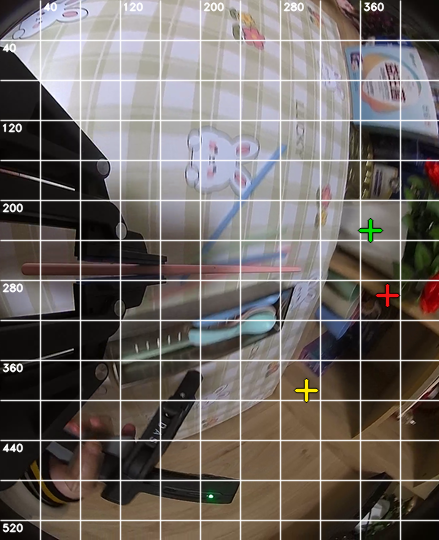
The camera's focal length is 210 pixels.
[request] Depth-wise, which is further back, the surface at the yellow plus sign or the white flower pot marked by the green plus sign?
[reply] surface at the yellow plus sign
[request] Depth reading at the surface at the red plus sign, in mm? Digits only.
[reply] 292
